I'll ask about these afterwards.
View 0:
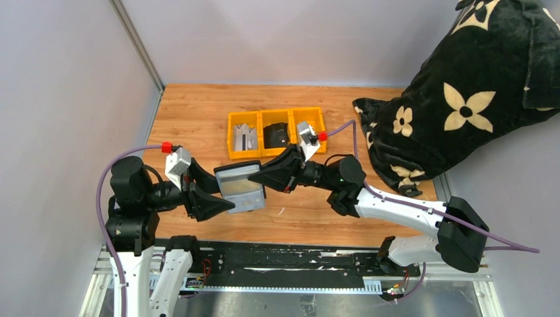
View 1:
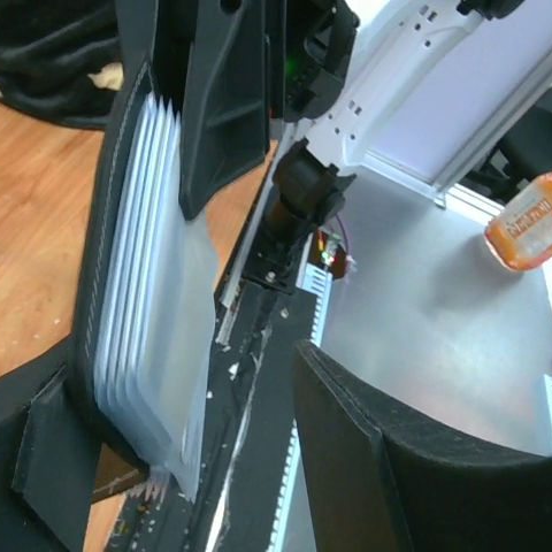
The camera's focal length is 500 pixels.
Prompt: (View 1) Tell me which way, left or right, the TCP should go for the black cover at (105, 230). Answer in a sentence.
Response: It's left for the black cover at (105, 230).

